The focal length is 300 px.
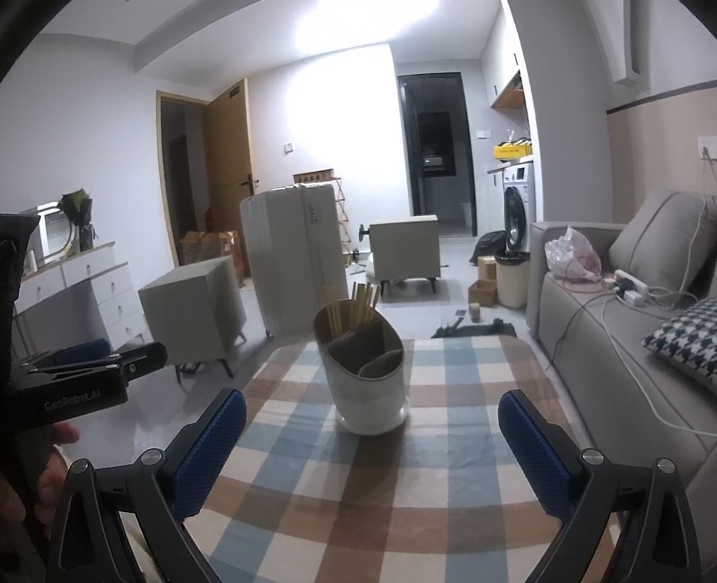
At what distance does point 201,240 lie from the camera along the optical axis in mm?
2532

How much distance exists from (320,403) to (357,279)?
1970mm

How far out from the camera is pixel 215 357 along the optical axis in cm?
119.1

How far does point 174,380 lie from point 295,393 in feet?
3.579

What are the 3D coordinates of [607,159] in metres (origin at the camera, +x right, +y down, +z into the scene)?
(1.482, -0.825, 1.238)

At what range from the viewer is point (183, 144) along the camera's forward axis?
318.9cm

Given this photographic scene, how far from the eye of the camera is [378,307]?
1.864 m

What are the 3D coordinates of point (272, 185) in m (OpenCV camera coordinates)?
(-0.939, -1.145, 3.052)

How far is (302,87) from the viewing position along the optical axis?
2676 millimetres

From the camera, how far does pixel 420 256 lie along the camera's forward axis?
73.92 inches

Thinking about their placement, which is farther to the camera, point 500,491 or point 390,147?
point 390,147

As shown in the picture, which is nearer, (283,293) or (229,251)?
(283,293)

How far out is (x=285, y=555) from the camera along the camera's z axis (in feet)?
0.756

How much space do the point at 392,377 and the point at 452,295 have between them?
5.206ft

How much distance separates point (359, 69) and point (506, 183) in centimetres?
193.0

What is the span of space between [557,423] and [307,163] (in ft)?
10.196

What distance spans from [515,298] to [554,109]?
1.165 meters

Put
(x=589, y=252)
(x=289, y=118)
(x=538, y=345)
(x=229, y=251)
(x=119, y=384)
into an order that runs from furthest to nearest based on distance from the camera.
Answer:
(x=289, y=118)
(x=229, y=251)
(x=538, y=345)
(x=589, y=252)
(x=119, y=384)

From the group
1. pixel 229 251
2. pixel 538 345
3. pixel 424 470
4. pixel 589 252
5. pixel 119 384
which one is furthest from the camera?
pixel 229 251

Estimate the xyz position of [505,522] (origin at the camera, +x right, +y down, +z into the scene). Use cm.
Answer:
(15.9, 25.4, 23.2)

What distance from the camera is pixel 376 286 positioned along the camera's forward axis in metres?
2.226

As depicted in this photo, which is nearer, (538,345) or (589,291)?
(589,291)

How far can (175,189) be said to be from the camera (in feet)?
11.330
